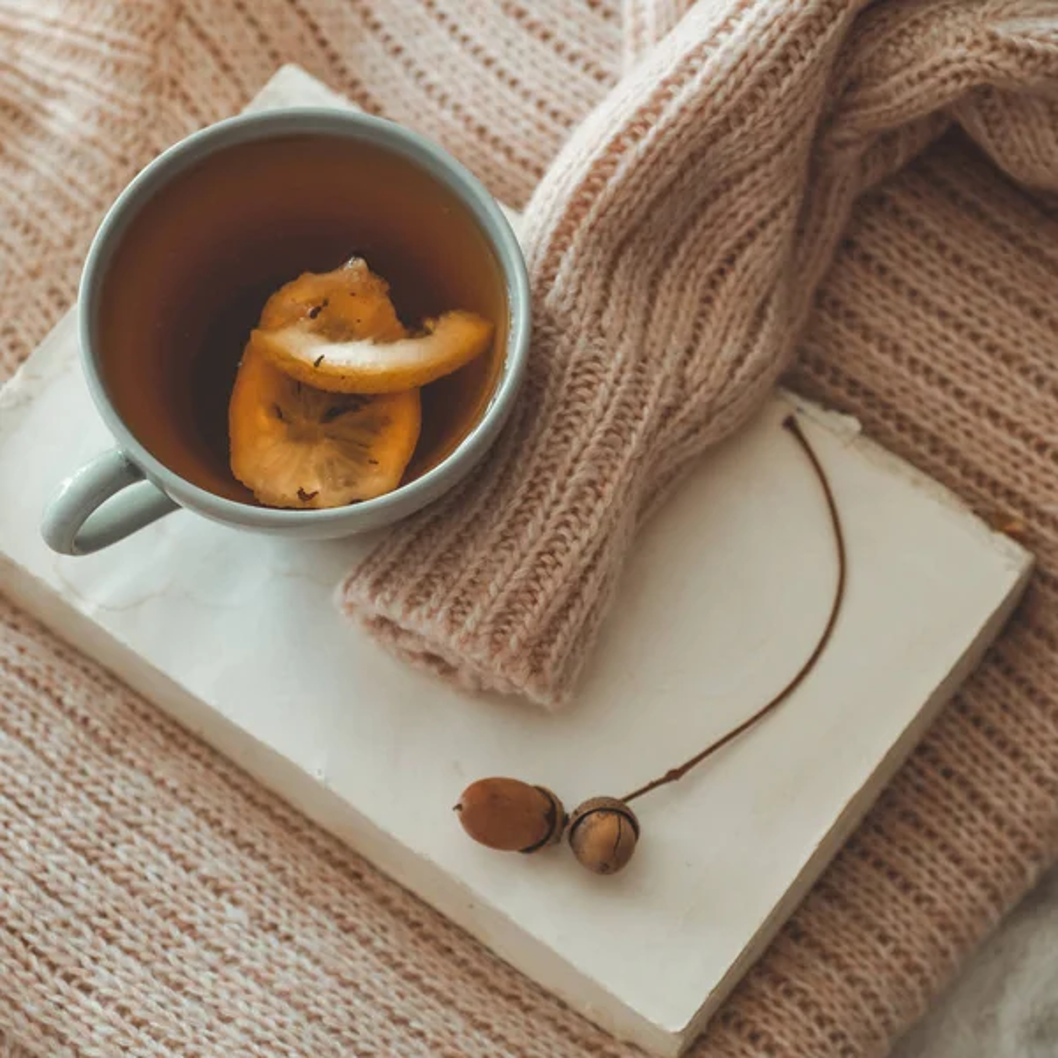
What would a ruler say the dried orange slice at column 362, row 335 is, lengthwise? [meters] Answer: 0.051
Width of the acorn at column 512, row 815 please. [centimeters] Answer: 1.7
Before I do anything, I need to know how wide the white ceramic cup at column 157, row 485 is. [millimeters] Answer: 95
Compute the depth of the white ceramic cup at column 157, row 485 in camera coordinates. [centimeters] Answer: 43.8
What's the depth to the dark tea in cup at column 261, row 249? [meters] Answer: 0.475
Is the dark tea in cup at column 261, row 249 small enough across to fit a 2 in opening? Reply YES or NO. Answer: NO
